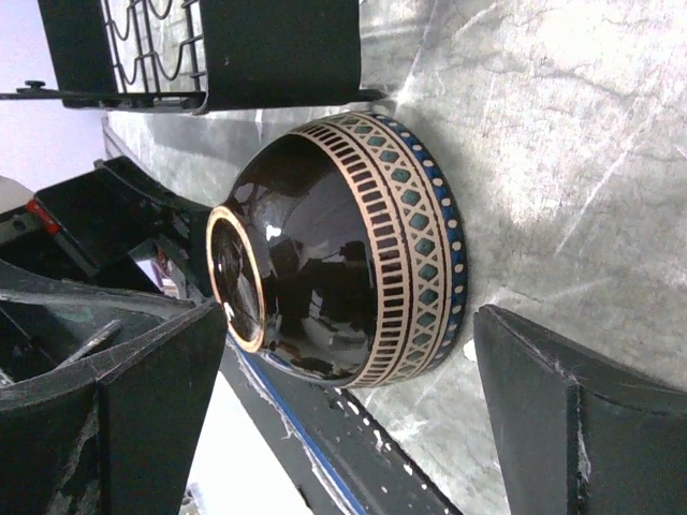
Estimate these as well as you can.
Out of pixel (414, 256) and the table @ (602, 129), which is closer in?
the table @ (602, 129)
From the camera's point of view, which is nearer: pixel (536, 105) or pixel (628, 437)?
pixel (628, 437)
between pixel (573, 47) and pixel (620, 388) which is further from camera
pixel (573, 47)
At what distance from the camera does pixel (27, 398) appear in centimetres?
7.6 cm
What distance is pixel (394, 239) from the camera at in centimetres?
14.1 cm
